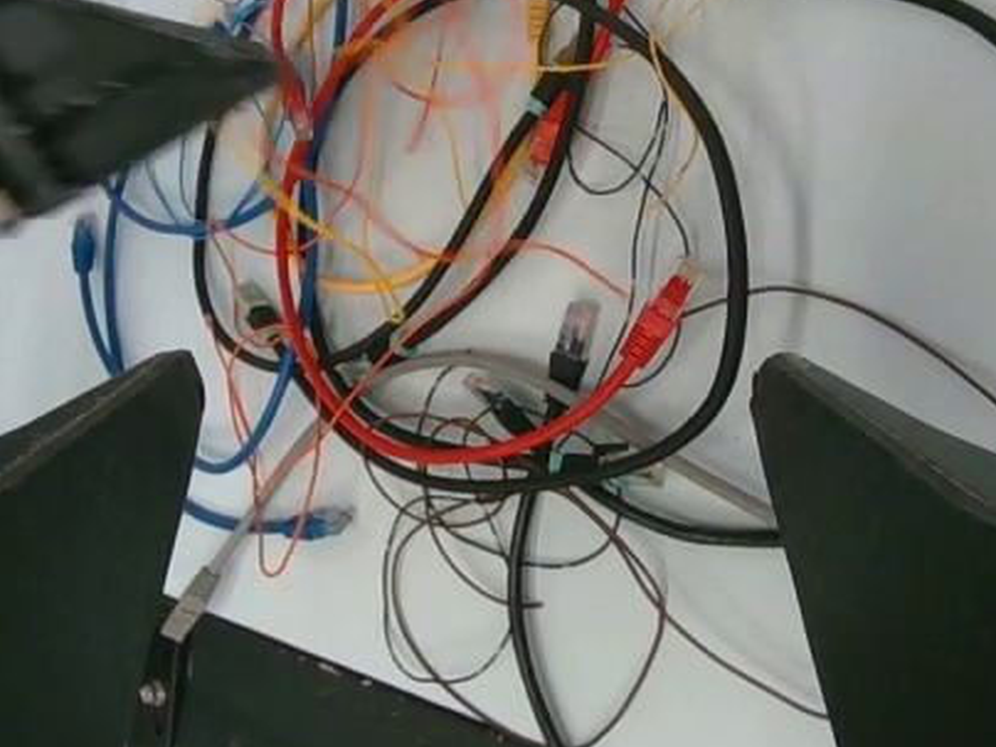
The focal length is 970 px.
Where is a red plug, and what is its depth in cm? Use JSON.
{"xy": [654, 331], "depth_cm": 34.5}
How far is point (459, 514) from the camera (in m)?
0.43
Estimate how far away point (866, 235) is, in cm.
33.1
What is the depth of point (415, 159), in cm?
46.0
